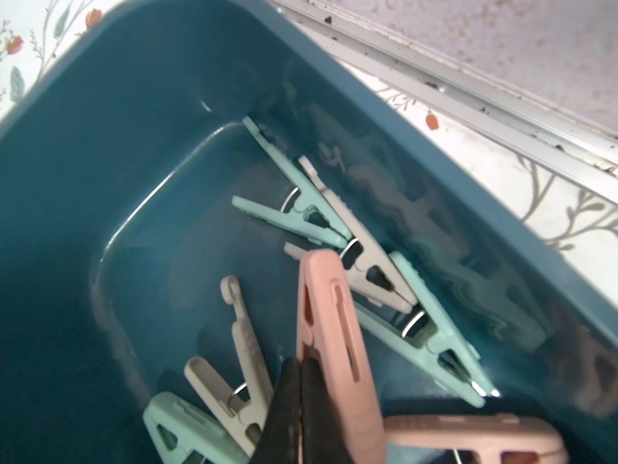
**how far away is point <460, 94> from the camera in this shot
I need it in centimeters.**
about 18.3 centimeters

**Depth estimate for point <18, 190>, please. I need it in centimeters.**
about 10.2 centimeters

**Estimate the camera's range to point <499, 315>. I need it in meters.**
about 0.084 meters

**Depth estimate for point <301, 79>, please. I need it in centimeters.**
about 8.1 centimeters

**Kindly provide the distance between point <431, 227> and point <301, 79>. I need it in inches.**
about 2.4 inches

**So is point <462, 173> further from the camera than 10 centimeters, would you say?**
nope

